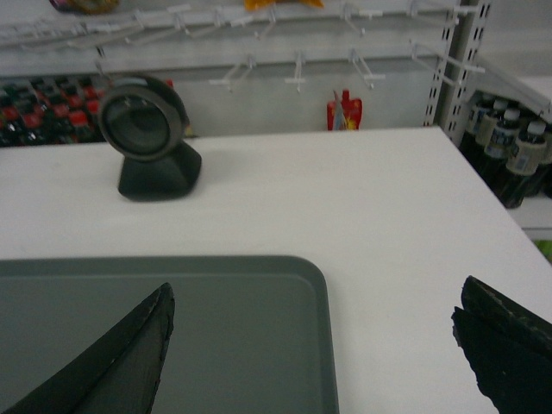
distance from camera to the spot at (x=156, y=361)?
3.4 in.
How far away from the viewer does the spot at (x=134, y=167) sit?
15.9 in.
Give me the range from the camera to the spot at (x=298, y=254).
13.3 in.
Could you estimate how far the spot at (x=166, y=301) is from the camera?
3.7 in.
distance from camera to the spot at (x=329, y=85)?
36.5 in.
I'm wondering how far the spot at (x=297, y=374) is from the spot at (x=128, y=183).
11.7 in.
Looking at this photo, is the spot at (x=128, y=183) farther from the camera than the spot at (x=297, y=374)?
Yes.
Now find how far the spot at (x=166, y=301) is from the spot at (x=298, y=254).
9.9 in.
